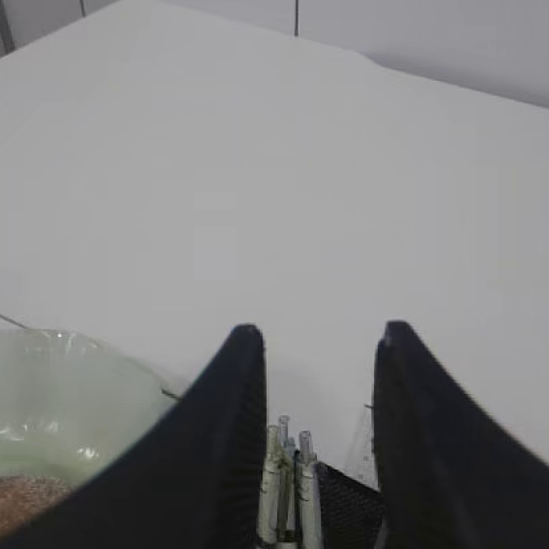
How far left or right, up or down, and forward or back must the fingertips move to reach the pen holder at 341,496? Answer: 14 mm right, 190 mm down, 133 mm forward.
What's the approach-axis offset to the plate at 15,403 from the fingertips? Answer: 255 mm.
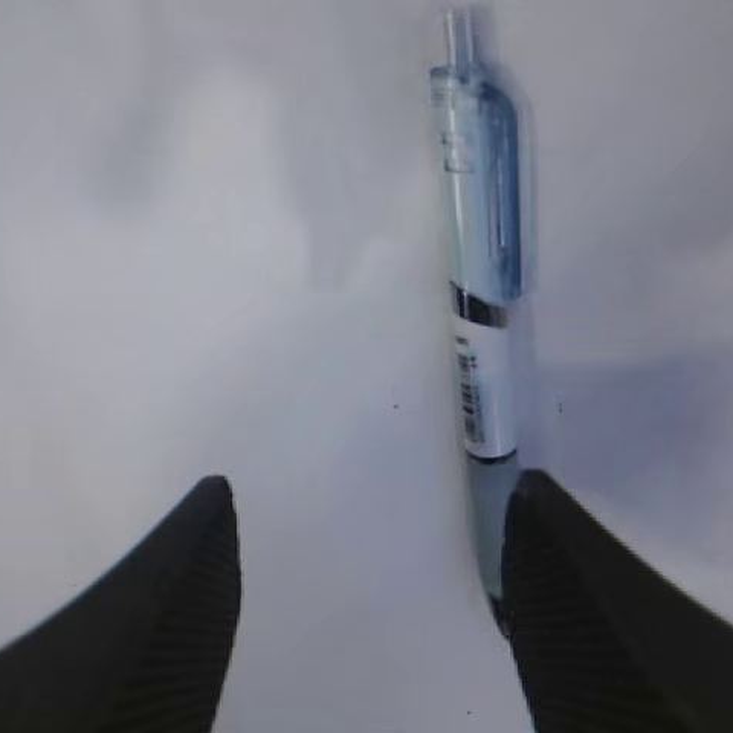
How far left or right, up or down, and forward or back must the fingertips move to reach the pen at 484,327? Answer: 26 mm right, 11 mm up, 42 mm forward.
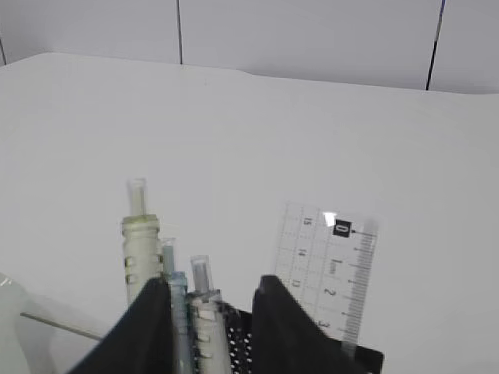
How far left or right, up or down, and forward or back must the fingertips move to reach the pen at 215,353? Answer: 2 mm right, 37 mm down, 18 mm forward.
